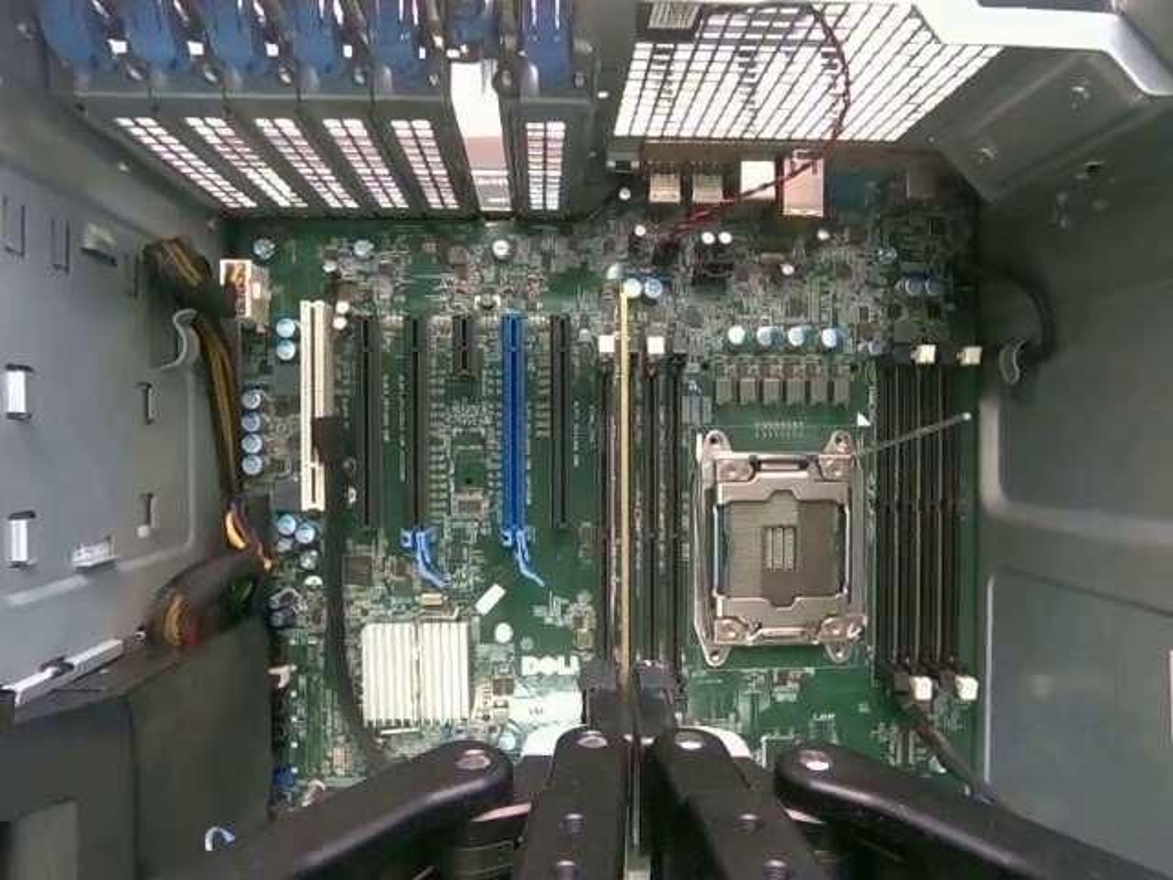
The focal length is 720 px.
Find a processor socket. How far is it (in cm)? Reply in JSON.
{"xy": [776, 514], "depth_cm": 31.6}
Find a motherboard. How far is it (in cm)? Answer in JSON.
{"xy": [583, 358], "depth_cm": 31.3}
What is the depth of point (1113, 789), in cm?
25.0
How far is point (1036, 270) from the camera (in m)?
0.288
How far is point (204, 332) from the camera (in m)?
0.277
